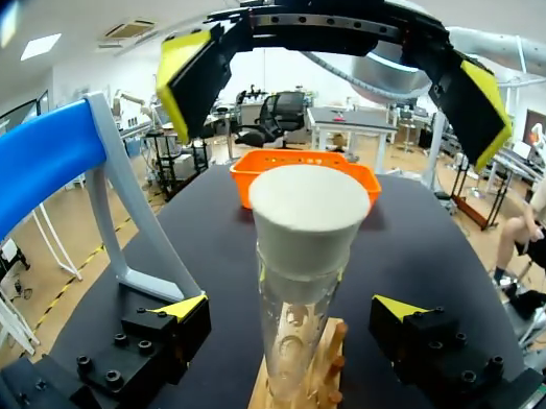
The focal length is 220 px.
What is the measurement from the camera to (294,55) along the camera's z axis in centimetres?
421.4

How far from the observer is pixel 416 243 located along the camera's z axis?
341 mm

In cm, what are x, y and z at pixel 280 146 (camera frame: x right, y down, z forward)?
(9.7, -81.6, 304.8)

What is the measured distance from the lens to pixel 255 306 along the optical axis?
0.851 feet

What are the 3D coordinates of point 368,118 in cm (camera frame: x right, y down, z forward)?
(88.8, -83.7, 186.5)

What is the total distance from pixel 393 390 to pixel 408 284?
0.544 ft

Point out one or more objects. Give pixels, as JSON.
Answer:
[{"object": "clear glass test tube", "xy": [293, 344]}, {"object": "pale tapered stopper", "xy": [309, 219]}]

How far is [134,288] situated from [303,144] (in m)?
3.675

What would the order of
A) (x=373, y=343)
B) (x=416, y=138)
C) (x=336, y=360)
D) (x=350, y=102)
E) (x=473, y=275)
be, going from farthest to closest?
(x=416, y=138), (x=350, y=102), (x=473, y=275), (x=373, y=343), (x=336, y=360)

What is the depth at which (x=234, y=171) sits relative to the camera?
1.361 feet

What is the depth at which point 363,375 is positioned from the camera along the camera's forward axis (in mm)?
165

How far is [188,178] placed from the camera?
2434mm

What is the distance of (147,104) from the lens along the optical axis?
2132mm

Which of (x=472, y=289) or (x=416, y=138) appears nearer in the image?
(x=472, y=289)

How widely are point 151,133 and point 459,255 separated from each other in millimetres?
2140

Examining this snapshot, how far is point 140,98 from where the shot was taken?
205.9 centimetres

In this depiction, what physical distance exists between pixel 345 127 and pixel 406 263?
1.452m

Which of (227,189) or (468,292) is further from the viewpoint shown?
(227,189)
